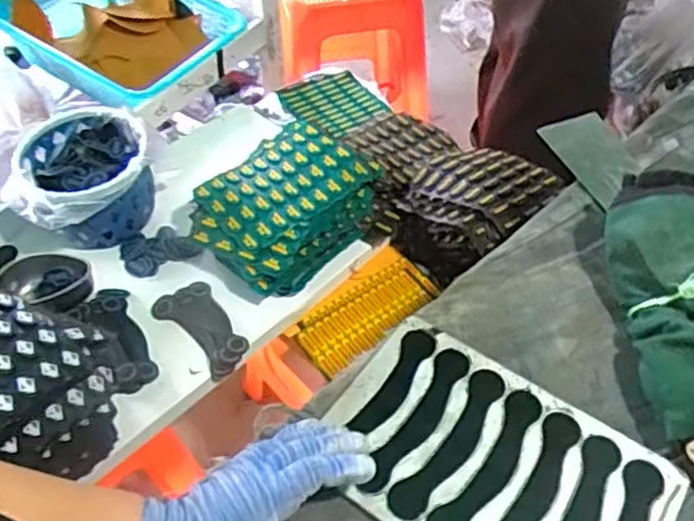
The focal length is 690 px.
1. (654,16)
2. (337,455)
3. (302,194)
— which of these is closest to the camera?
(337,455)

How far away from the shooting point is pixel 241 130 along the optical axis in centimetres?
119.9

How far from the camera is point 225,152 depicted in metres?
1.212

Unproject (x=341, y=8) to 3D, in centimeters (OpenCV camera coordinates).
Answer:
(-1.2, -56.4, 153.2)

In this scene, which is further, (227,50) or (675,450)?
(227,50)

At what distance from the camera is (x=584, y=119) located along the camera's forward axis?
763 millimetres

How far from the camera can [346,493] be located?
508 millimetres

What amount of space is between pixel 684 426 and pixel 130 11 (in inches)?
48.46

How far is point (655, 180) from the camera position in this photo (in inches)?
24.47

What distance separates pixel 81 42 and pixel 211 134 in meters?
0.365

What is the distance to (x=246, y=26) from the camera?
4.020 feet

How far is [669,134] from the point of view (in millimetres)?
770

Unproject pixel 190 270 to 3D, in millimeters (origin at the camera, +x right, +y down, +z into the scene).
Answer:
(-214, 13, 938)

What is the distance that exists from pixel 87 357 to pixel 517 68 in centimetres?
83.0

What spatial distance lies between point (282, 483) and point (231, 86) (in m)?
1.654

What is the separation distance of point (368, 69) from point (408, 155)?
1.046 metres

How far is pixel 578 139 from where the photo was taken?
0.749 metres

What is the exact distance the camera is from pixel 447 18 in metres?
2.191

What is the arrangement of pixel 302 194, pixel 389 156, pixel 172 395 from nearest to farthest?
pixel 172 395
pixel 302 194
pixel 389 156

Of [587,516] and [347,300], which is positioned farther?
[347,300]

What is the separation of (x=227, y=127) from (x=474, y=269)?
669 millimetres

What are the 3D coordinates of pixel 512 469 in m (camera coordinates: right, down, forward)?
(0.125, 0.157, 0.517)

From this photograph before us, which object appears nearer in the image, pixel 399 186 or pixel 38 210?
pixel 38 210
